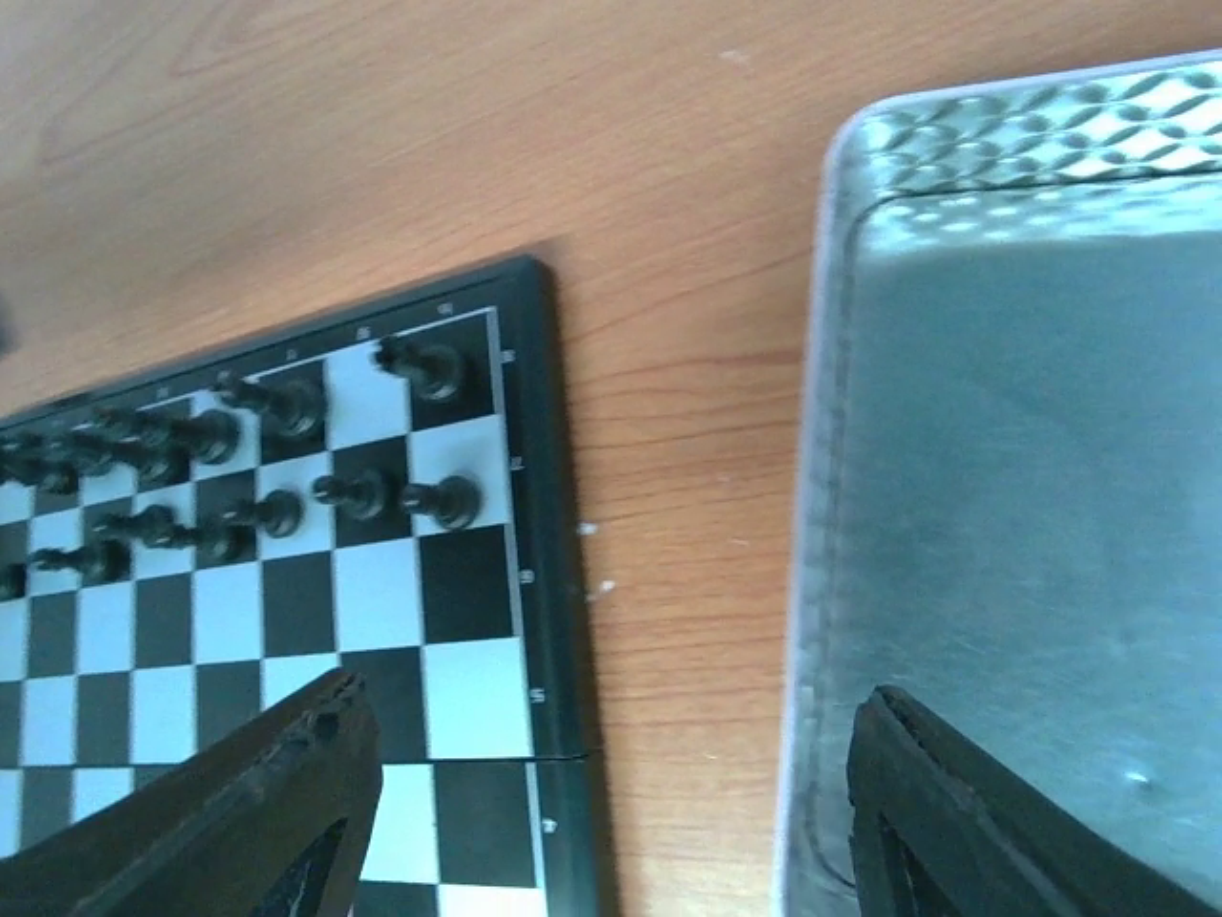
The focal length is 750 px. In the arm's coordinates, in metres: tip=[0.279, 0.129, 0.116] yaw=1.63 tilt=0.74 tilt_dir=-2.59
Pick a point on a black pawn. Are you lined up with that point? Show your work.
Black pawn: at (451, 501)
Where the gripper would land if lowered vertically: (788, 640)
Offset right in the picture ~ -0.088 m
Offset up in the picture ~ 0.037 m
Picture right, in the arm's axes = (cos(yaw), sin(yaw)) = (cos(1.63), sin(1.63)) = (-0.059, 0.998)
Picture up, in the arm's axes = (-sin(yaw), cos(yaw)) = (-0.998, -0.059)
Move = offset right * picture right + offset up * picture up = -0.088 * (-0.059, 0.998) + 0.037 * (-0.998, -0.059) = (-0.032, -0.090) m
Goal = tip + move = (0.279, 0.129) + (-0.032, -0.090) = (0.247, 0.039) m
Distance to move = sqrt((-0.032)**2 + (-0.090)**2) = 0.096 m
Lined up (within 0.02 m)? 0.096 >= 0.02, so no
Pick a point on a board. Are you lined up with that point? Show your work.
Board: at (134, 669)
Where the gripper would land if lowered vertically: (788, 640)
Offset right in the picture ~ -0.226 m
Offset up in the picture ~ -0.016 m
Picture right, in the arm's axes = (cos(yaw), sin(yaw)) = (cos(1.63), sin(1.63)) = (-0.059, 0.998)
Picture up, in the arm's axes = (-sin(yaw), cos(yaw)) = (-0.998, -0.059)
Move = offset right * picture right + offset up * picture up = -0.226 * (-0.059, 0.998) + (-0.016) * (-0.998, -0.059) = (0.029, -0.225) m
Goal = tip + move = (0.279, 0.129) + (0.029, -0.225) = (0.308, -0.096) m
Distance to move = sqrt(0.029**2 + (-0.225)**2) = 0.227 m
Lined up (within 0.02 m)? 0.227 >= 0.02, so no
